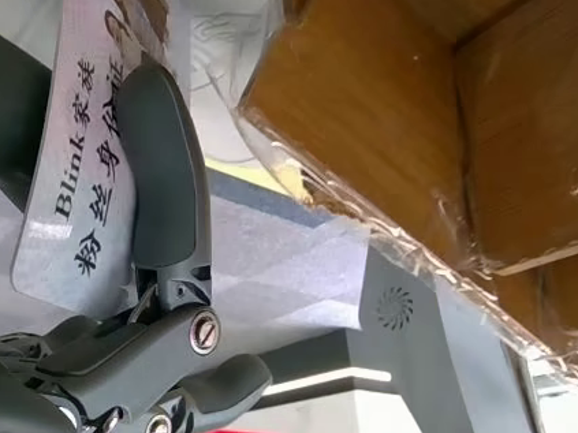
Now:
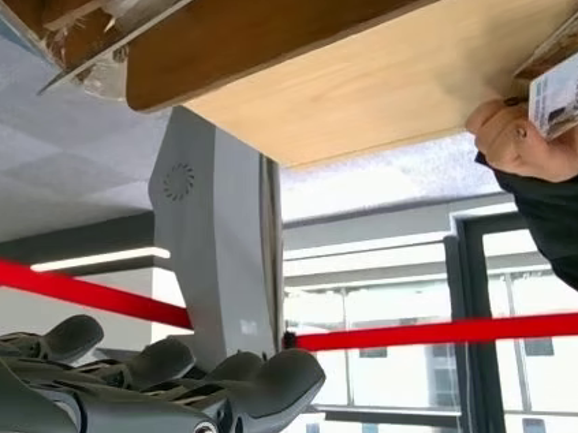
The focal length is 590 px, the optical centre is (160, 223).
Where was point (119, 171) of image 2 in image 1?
[304, 293]
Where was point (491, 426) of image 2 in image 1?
out of view
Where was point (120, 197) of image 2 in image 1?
[307, 318]
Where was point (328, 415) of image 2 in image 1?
out of view
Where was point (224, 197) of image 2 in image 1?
[454, 319]
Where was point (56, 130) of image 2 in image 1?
[236, 261]
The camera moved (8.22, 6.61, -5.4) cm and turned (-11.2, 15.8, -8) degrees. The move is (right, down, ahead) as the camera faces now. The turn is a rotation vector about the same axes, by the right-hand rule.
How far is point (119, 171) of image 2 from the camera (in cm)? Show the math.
Same point in image 1: (304, 293)
Lens distortion: small
Without the rotation = (304, 293) rotated by (11.2, -15.8, 8) degrees = (135, 184)
Disparity in x = 135 - 119 = 16 px
Pixels from centre = 135 - 160 = -25 px
Depth = (focal length × move right - pixels from centre × move ahead) / disparity = (590 × 8.22 - (-25) × (-5.4)) / 16 = (4849.8 - 135) / 16 = 4714.8 / 16 = 294.7 cm
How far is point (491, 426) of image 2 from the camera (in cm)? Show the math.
Same point in image 1: out of view, so can't triangulate
Depth by eye ≈ 308.0 cm
